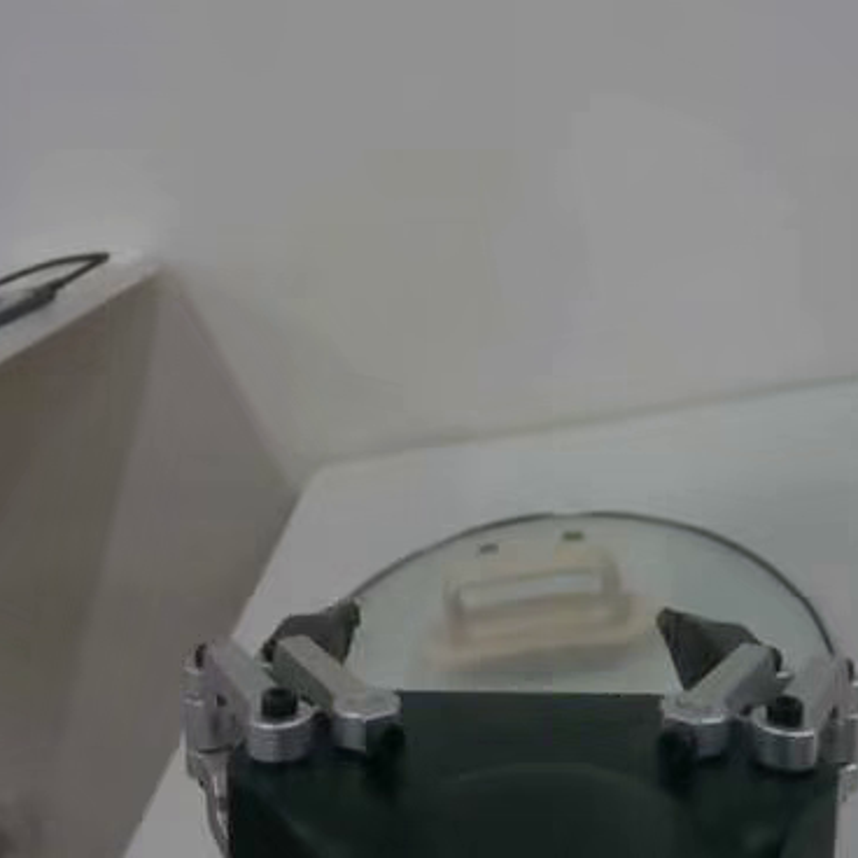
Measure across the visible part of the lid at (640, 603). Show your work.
True span ≈ 25.6 cm
Edge pixels: (356, 598), (813, 607)
Span in the image = √((813 − 356)² + (607 − 598)²) = 457 px
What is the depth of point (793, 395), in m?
0.603
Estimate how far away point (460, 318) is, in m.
0.603
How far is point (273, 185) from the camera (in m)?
0.562
